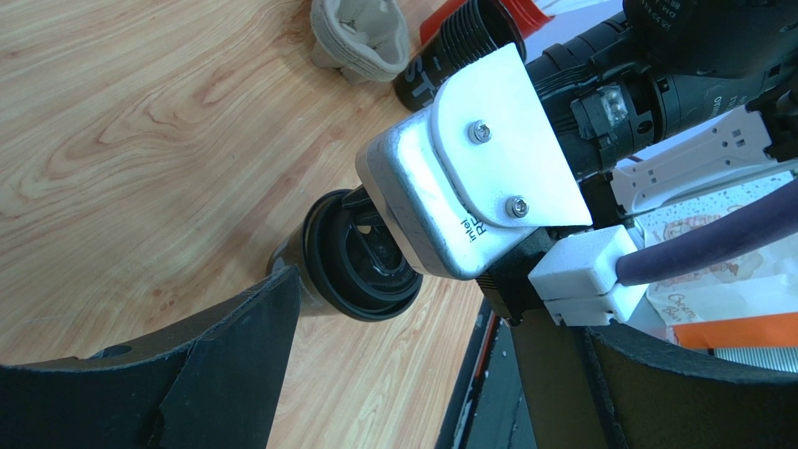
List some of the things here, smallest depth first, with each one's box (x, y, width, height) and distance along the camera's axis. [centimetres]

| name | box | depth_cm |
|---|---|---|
| black plastic cup | [267, 190, 155, 132] | 24.0 |
| white printed plastic bag | [644, 176, 154, 150] | 74.4 |

